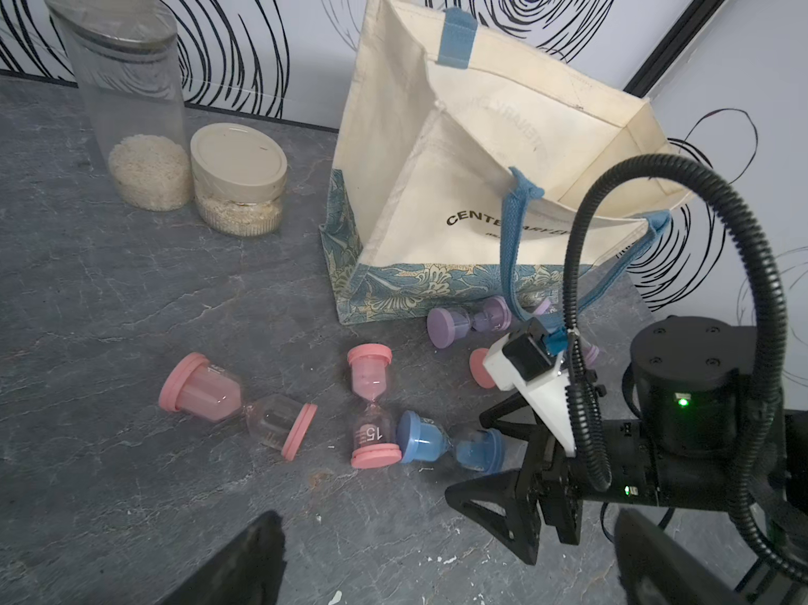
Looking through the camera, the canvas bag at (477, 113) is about 15.1 inches away.
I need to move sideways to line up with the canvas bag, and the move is 1.3 inches right.
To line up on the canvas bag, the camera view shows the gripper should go up.
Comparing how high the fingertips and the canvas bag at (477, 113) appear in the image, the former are lower.
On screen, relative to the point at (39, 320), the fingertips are lower.
